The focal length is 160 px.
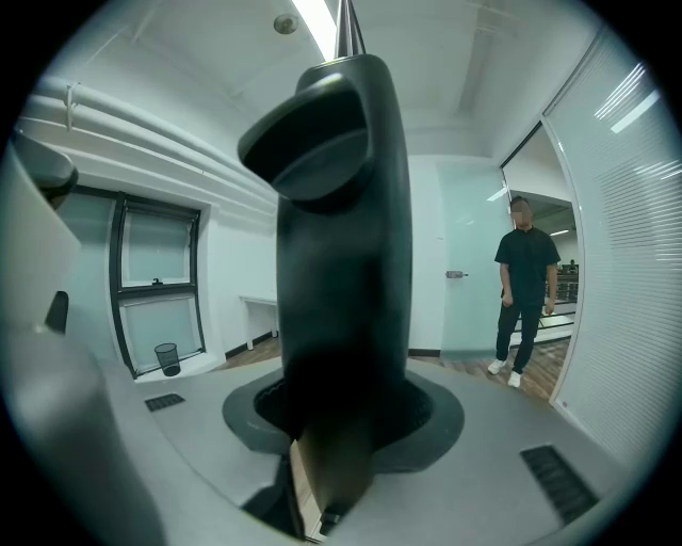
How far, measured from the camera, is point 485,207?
4.664 ft

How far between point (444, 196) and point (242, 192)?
7.971 feet

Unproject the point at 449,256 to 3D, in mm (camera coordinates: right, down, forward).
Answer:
(1185, -192, 1603)

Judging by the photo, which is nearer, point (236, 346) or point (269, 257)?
point (236, 346)

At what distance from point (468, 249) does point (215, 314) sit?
9.523 ft

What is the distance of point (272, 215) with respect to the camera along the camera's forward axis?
2359 mm

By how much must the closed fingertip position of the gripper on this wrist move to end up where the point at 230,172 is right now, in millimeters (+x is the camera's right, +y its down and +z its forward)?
(-1145, -1096, 1189)

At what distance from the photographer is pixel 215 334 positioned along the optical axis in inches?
58.01

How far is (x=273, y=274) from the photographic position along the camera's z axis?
7.879 feet

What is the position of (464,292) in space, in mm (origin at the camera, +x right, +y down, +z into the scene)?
(1356, 213, 1549)

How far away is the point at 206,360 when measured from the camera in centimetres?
136.9

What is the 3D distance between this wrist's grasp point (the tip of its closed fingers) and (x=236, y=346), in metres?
2.32

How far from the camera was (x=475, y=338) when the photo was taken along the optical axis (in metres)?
1.50

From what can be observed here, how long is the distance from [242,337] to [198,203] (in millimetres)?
1732

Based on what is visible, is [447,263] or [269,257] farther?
[269,257]

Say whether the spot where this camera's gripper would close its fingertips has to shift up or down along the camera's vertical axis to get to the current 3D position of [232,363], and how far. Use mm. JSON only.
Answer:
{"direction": "down", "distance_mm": 1006}

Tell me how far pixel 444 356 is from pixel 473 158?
8.182 ft

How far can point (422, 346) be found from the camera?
67.99 inches

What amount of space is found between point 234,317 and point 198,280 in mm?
622

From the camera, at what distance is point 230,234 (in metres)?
1.71

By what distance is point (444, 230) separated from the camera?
161.0cm

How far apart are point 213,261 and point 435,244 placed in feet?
8.08

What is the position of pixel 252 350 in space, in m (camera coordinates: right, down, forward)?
(-1.238, 1.045, 1.907)

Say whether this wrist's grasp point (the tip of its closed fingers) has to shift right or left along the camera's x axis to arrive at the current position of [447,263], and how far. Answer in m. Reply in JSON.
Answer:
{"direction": "right", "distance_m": 1.167}

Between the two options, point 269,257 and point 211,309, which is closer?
point 211,309
